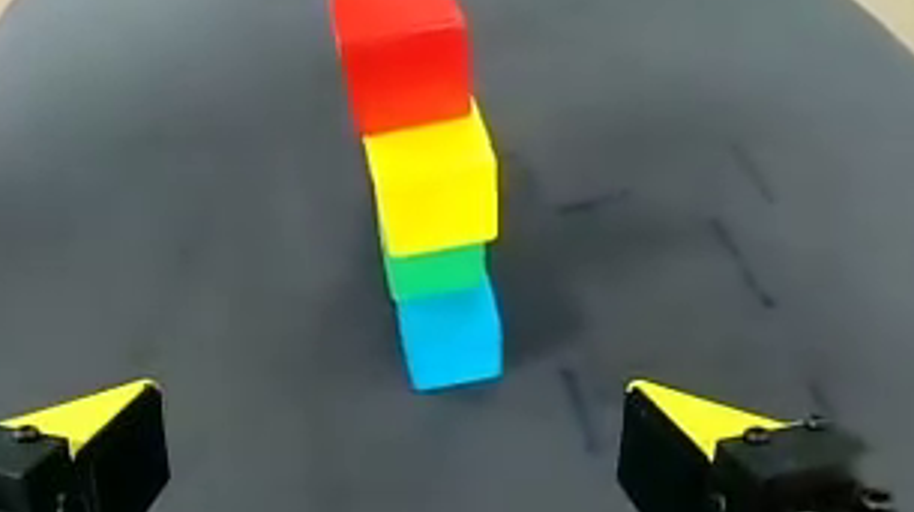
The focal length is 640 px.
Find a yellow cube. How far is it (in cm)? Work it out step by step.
Position in the image: (433, 175)
Opposite edges: (374, 193), (495, 169)
Size in pixels = √((495 - 374)² + (193 - 169)²) = 123 px
Actual size ≈ 3.0 cm
Depth = focal length · actual size / size in pixels = 640 · 3.0 / 123 = 15.6 cm
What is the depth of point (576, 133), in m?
0.290
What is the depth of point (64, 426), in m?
0.075
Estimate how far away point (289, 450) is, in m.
0.192
